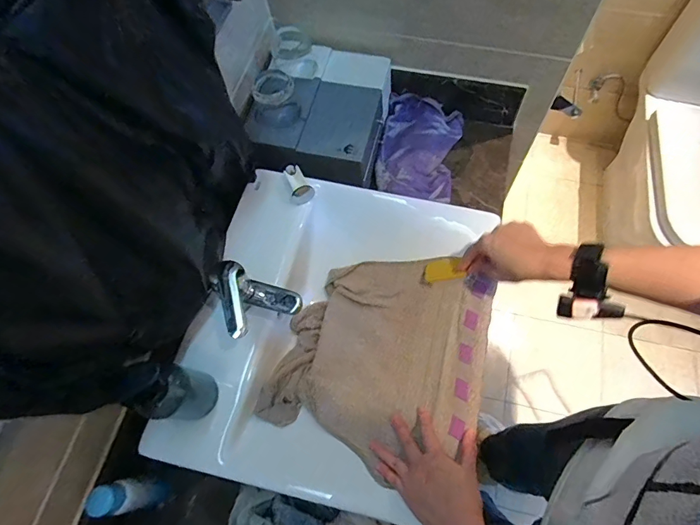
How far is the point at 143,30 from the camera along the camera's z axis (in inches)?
16.55

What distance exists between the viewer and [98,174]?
41.8 centimetres

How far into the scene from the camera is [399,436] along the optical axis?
0.564 meters

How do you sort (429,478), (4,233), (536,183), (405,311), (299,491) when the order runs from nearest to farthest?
1. (4,233)
2. (429,478)
3. (299,491)
4. (405,311)
5. (536,183)

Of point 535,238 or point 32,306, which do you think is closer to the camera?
point 32,306

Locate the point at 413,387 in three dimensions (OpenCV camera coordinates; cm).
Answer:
(9.6, 18.7, 60.3)

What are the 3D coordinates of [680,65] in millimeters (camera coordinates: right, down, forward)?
(1015, -602, 1173)

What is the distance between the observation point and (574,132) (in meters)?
1.717

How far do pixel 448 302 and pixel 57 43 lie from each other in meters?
0.537

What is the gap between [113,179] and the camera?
1.424ft

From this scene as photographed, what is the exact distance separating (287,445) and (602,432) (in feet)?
1.324

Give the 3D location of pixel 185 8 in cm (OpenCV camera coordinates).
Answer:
(-17.5, -27.4, 45.7)

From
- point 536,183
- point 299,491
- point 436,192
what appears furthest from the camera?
point 536,183

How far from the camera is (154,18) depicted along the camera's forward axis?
16.91 inches

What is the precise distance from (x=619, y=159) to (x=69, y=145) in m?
1.690

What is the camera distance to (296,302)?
576 mm

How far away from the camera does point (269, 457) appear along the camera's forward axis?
0.574m

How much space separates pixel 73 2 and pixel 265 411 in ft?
1.689

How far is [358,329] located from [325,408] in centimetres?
13.4

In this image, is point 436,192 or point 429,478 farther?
point 436,192

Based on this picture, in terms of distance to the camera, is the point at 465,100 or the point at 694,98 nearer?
the point at 465,100

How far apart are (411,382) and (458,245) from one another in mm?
247

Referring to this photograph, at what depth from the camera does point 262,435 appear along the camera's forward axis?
59.1cm
